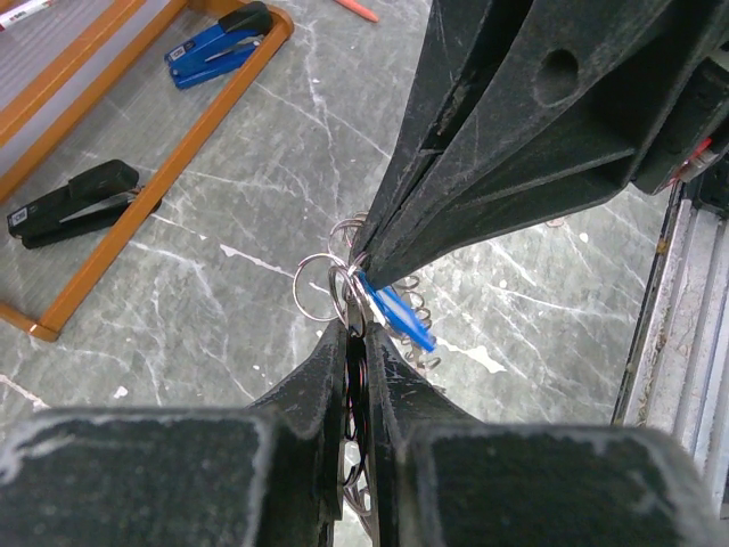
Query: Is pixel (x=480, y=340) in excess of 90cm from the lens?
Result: No
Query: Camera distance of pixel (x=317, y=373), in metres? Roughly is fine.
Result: Approx. 0.10m
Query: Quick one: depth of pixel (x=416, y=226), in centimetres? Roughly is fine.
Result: Approx. 12cm
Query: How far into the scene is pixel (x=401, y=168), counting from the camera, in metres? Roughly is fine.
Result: Approx. 0.12m
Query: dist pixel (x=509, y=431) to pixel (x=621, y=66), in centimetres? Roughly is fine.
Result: Approx. 10cm
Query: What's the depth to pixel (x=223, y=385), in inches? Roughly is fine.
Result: Approx. 17in
